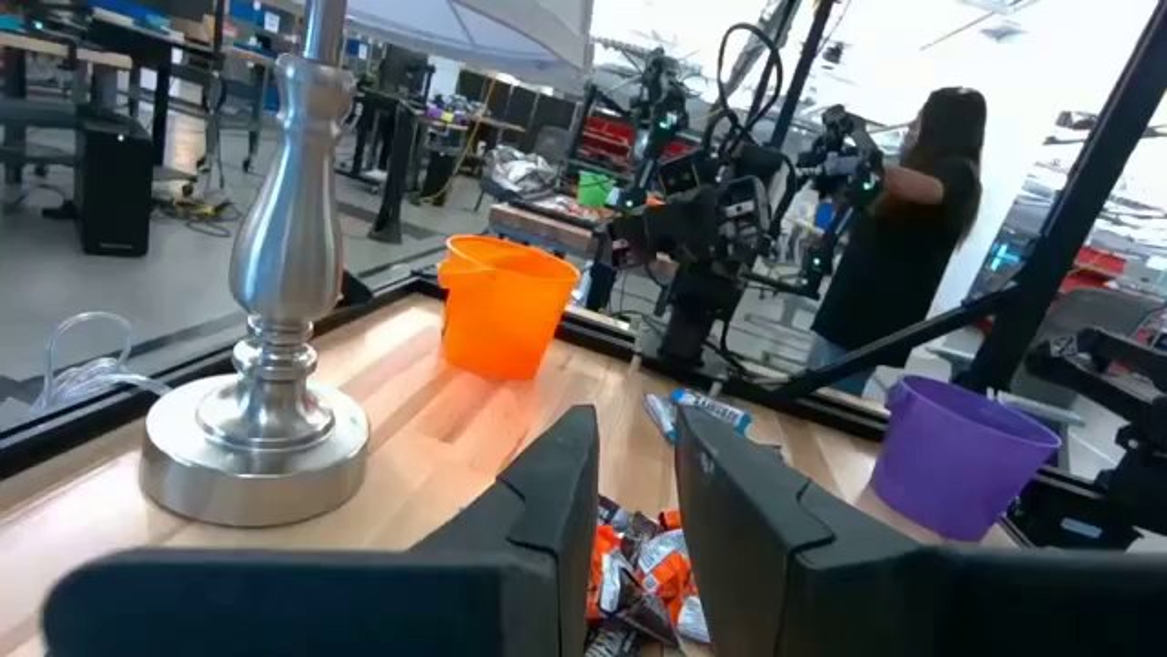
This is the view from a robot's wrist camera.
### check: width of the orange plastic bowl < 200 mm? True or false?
True.

